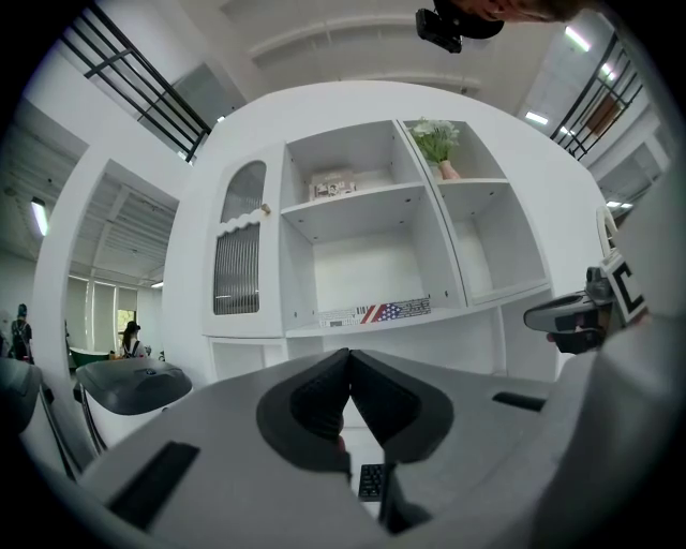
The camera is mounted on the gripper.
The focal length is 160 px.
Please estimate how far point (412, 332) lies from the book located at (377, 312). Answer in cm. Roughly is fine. The distance is about 27 cm.
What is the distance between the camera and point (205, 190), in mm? 860 mm or so.
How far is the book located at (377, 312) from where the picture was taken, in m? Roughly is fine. Maybe 0.34 m.
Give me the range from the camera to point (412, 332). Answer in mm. Roughly 510 mm.
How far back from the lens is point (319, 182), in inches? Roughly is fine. 23 in or so.
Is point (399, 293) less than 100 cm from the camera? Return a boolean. True
